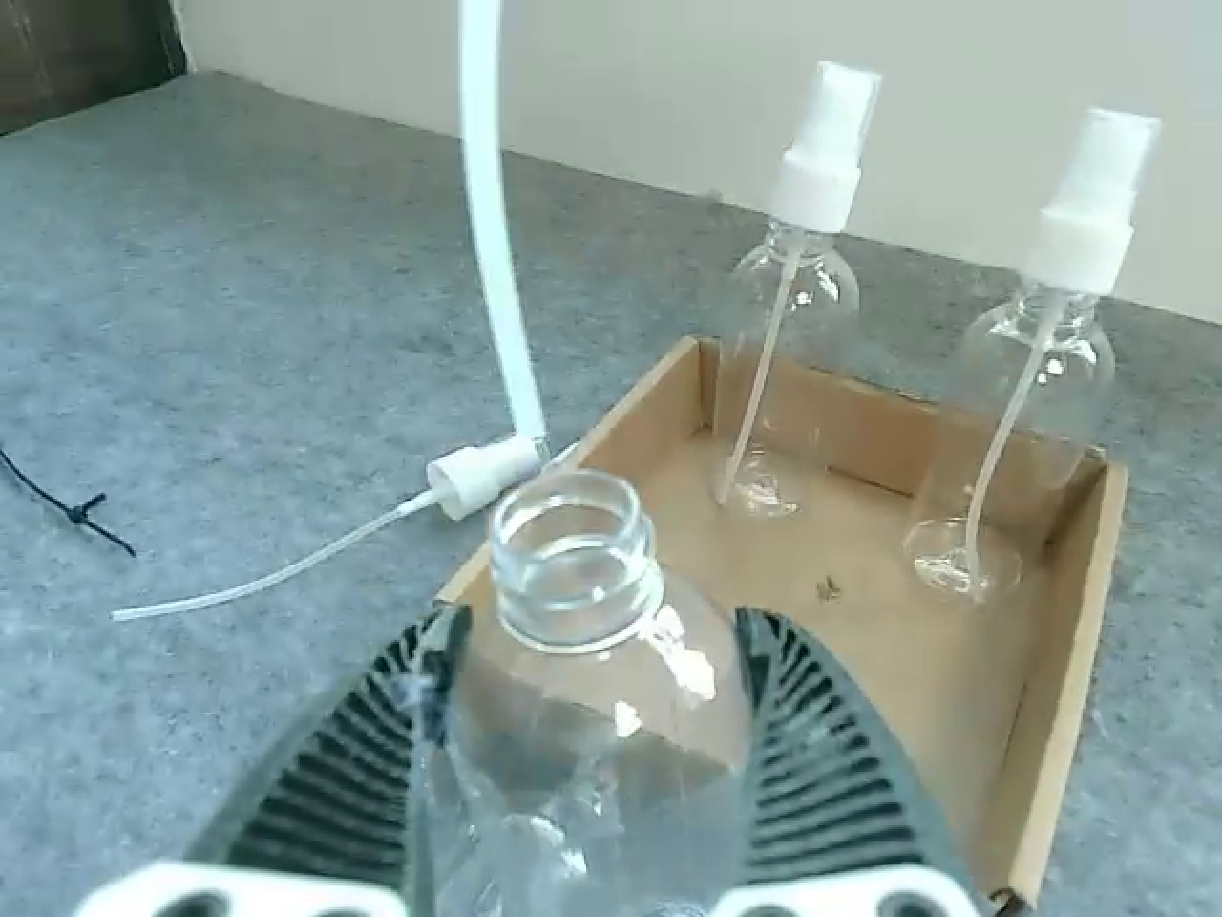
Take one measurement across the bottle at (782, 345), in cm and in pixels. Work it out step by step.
Physical size ≈ 14.6 cm
Opposite edges: (748, 514), (841, 65)
Size in pixels = √((841 − 748)² + (514 − 65)²) = 459 px
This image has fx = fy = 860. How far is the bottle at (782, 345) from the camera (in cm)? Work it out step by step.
Distance from the camera = focal length × physical size / size in pixels = 860 × 14.6 / 459 = 27.4 cm
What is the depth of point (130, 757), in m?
0.240
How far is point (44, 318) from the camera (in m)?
0.412
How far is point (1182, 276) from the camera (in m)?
0.404
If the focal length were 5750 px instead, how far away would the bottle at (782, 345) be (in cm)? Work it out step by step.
Distance from the camera = focal length × physical size / size in pixels = 5750 × 14.6 / 459 = 182.9 cm
